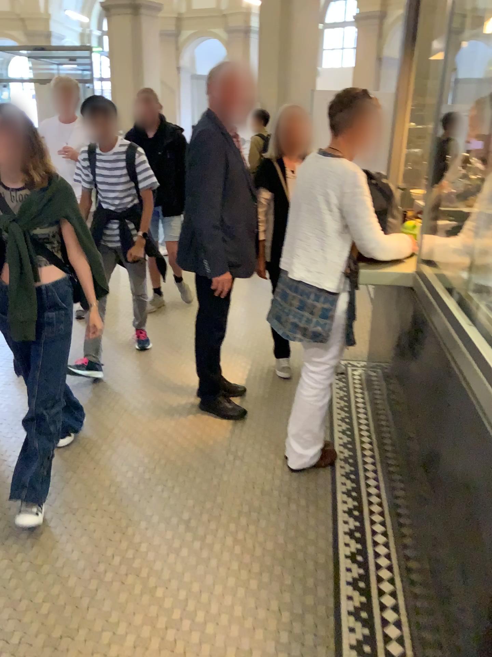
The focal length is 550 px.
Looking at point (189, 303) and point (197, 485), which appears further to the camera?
point (189, 303)

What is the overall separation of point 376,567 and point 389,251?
1.18m

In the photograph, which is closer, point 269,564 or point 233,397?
point 269,564

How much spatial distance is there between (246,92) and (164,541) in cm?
200

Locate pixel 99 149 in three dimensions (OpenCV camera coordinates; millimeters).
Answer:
(-872, -1051, 3234)

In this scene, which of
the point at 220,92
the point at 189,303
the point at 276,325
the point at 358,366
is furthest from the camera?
the point at 189,303

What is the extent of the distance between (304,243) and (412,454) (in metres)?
0.88

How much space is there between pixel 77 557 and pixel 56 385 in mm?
663

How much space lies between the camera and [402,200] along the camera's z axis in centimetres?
225

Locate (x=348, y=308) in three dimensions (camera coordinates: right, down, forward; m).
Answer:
(0.41, -0.08, 2.21)

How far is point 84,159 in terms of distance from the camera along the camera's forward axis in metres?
3.35

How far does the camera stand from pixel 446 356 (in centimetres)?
147

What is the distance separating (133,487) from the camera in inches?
94.8

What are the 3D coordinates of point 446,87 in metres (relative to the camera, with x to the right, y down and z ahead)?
(0.67, -0.80, 1.83)

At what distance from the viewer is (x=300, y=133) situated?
10.2 feet

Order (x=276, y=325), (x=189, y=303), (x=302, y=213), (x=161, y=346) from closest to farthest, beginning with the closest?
1. (x=302, y=213)
2. (x=276, y=325)
3. (x=161, y=346)
4. (x=189, y=303)

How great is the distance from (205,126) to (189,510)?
1.69 metres

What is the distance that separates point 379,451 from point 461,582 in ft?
4.95

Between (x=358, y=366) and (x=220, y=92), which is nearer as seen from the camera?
(x=220, y=92)

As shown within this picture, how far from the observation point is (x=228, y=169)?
2545mm

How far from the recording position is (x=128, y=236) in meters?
3.38

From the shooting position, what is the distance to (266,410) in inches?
122

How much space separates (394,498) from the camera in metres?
2.27
